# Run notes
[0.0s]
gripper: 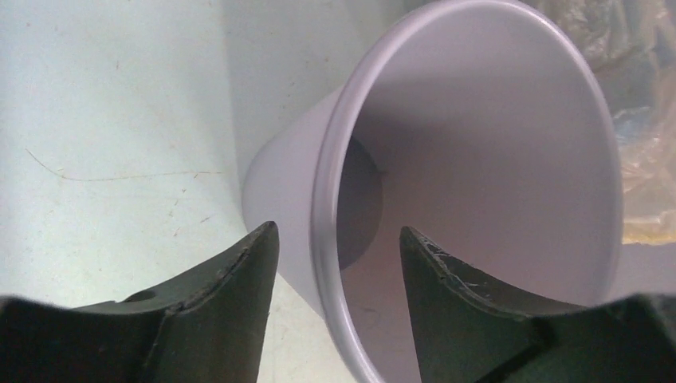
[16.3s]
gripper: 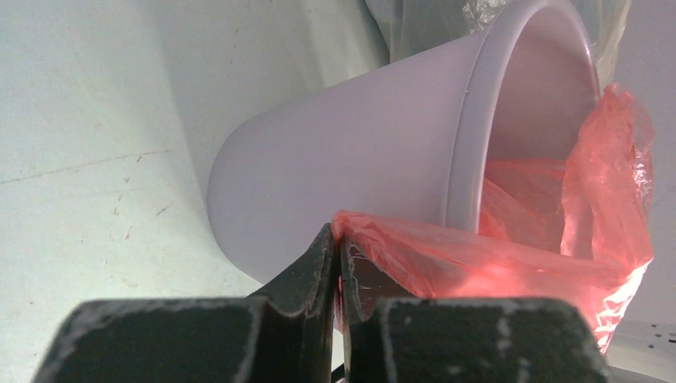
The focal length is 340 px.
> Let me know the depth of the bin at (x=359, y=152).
7.1 inches.
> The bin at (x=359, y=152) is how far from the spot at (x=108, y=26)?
9.1 inches.
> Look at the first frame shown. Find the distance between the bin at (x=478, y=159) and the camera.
12.7 inches.
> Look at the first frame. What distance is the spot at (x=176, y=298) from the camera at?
2.8 inches.
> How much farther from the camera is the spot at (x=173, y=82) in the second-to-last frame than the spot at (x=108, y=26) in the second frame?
3.5 inches.
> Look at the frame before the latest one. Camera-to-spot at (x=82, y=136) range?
12.4 inches.
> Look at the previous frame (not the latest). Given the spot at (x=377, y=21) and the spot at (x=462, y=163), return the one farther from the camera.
The spot at (x=377, y=21).
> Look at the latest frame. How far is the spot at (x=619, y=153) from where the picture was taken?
7.8 inches.
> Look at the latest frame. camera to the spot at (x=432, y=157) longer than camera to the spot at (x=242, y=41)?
No.
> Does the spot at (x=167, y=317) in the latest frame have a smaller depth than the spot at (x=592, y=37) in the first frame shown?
Yes.
